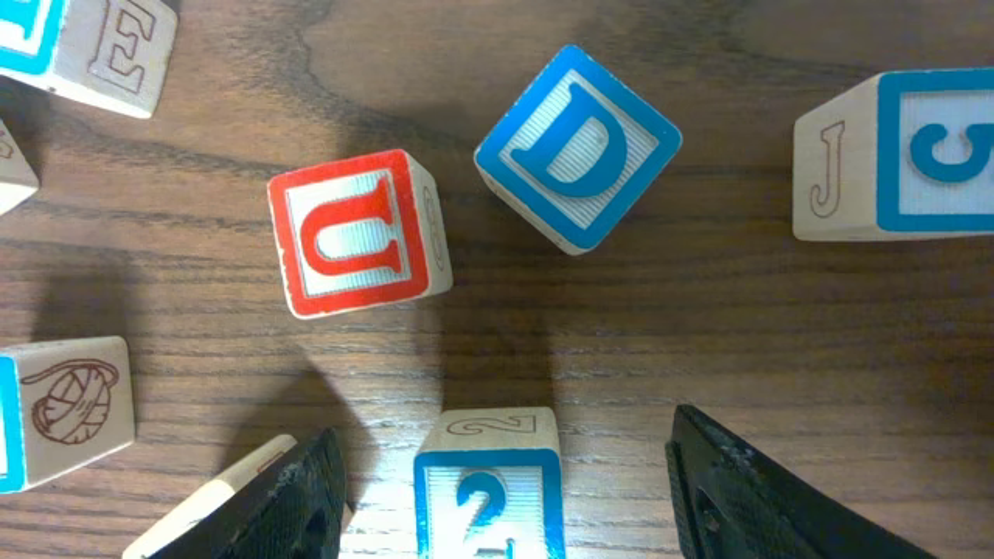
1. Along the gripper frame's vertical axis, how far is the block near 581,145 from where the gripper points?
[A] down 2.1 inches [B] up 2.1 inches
B
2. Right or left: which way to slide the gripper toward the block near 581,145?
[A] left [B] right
B
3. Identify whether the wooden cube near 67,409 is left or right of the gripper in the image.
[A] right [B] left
B
